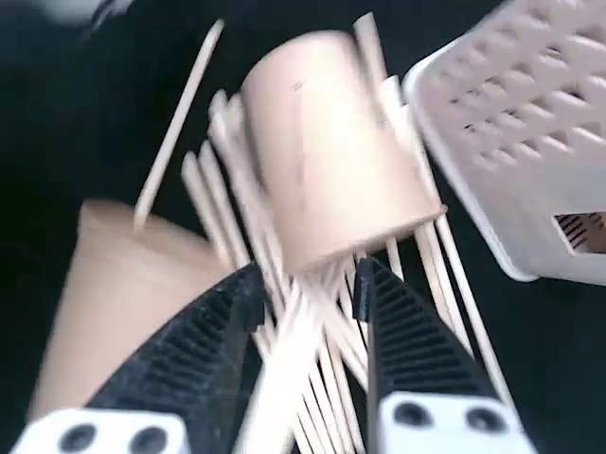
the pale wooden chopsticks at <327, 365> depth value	0.23 m.
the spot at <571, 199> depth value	0.18 m.
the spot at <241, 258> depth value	0.23 m.
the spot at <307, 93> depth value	0.17 m.
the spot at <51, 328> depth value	0.21 m.
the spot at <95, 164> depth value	0.21 m.
